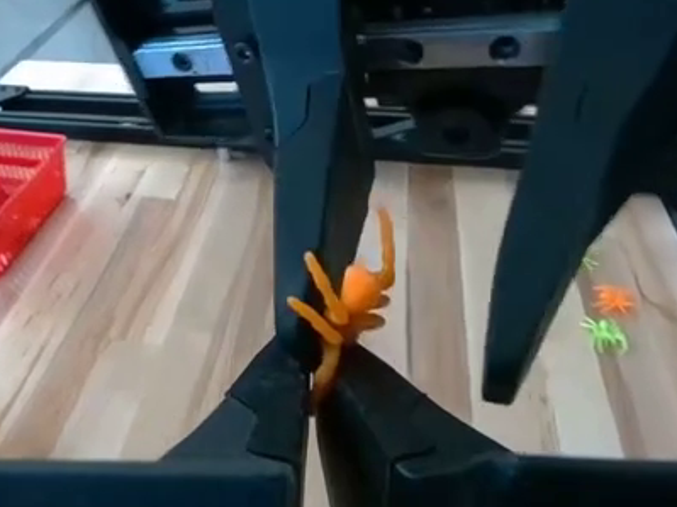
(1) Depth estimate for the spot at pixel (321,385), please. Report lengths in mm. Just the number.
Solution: 87
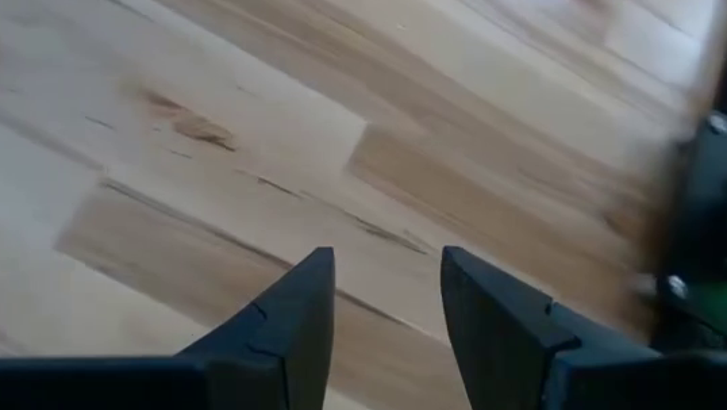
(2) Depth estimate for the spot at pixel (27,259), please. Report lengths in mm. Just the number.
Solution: 194
